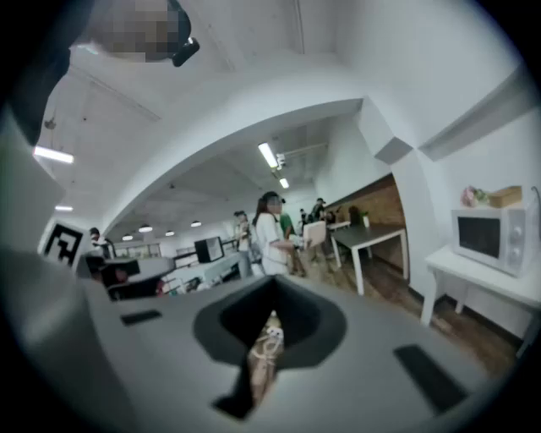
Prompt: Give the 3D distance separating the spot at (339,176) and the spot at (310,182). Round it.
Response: about 3.2 meters

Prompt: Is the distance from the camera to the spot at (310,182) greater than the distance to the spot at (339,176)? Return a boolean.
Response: true

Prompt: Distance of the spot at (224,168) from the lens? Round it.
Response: about 3.5 meters

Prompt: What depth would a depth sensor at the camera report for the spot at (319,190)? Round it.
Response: about 5.5 meters

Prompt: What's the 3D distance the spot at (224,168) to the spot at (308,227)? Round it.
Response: about 3.2 meters

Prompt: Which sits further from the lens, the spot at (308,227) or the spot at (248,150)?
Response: the spot at (248,150)

